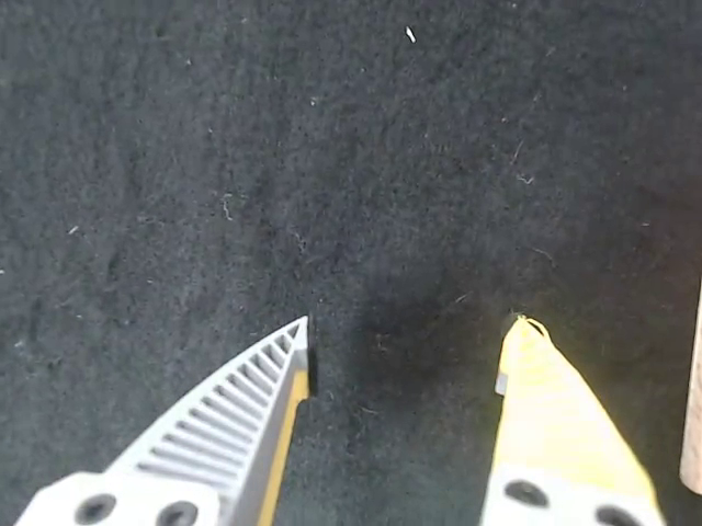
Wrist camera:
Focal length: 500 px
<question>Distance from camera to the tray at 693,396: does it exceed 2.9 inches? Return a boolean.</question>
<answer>true</answer>
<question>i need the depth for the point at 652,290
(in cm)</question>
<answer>13.2 centimetres</answer>
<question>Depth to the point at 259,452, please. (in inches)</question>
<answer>3.4 inches</answer>
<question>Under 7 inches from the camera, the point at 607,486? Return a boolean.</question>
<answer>true</answer>
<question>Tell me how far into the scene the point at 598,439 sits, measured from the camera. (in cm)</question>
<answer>8.6 centimetres</answer>
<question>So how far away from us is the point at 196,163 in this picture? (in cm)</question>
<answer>14.6 centimetres</answer>
